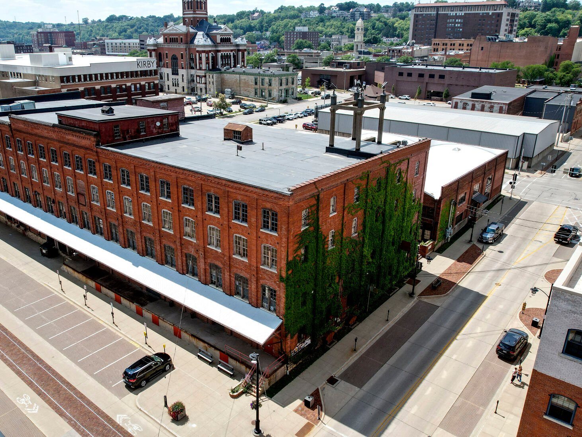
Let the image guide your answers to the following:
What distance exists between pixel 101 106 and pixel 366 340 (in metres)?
50.9

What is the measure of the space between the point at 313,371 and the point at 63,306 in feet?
80.0

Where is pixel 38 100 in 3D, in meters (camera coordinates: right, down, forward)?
(-39.97, -18.65, 70.69)

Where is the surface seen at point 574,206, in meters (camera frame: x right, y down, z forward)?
(40.26, -1.64, 67.37)

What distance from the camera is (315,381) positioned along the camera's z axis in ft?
110

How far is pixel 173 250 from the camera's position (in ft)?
131

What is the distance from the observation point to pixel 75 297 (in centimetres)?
4353

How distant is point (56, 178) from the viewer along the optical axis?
162 ft

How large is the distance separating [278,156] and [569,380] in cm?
2683

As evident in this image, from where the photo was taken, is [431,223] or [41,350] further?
[431,223]

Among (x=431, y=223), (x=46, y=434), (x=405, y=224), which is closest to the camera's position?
(x=46, y=434)

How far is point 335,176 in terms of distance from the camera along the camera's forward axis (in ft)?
111

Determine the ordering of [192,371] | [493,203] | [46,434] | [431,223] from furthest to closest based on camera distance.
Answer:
[493,203]
[431,223]
[192,371]
[46,434]

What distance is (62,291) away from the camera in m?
44.6

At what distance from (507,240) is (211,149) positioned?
3804cm

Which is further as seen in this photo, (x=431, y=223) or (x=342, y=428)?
(x=431, y=223)

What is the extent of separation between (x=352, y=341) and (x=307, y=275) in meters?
8.37

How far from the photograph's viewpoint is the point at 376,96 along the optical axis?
53.1m

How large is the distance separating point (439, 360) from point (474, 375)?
2693mm

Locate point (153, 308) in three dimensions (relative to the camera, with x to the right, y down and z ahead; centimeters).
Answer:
(-1239, 810, 4072)

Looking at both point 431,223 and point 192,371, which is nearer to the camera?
point 192,371

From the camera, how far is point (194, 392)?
105 feet

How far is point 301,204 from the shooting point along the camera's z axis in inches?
1228
